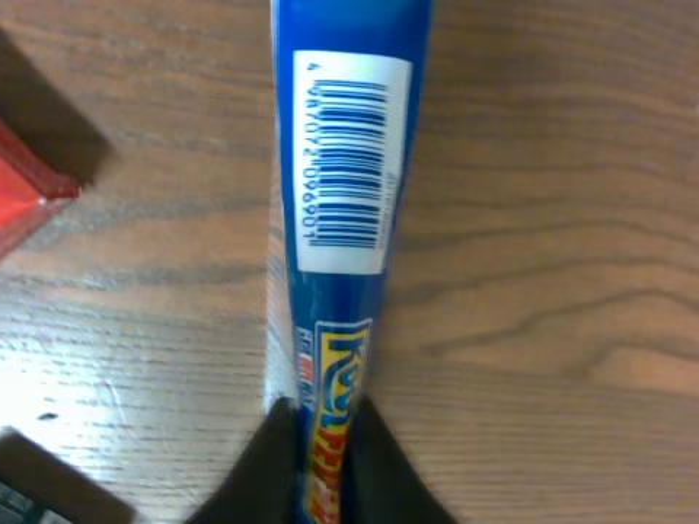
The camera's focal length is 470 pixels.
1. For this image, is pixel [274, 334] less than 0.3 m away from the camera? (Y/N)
Y
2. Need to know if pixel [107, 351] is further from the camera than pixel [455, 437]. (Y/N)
N
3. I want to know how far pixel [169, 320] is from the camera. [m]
0.169
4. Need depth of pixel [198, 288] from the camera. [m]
0.170
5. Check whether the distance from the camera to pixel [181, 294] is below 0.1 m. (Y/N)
N
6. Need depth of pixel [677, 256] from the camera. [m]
0.217
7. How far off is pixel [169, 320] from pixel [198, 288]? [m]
0.016
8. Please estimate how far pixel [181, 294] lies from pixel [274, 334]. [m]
0.037
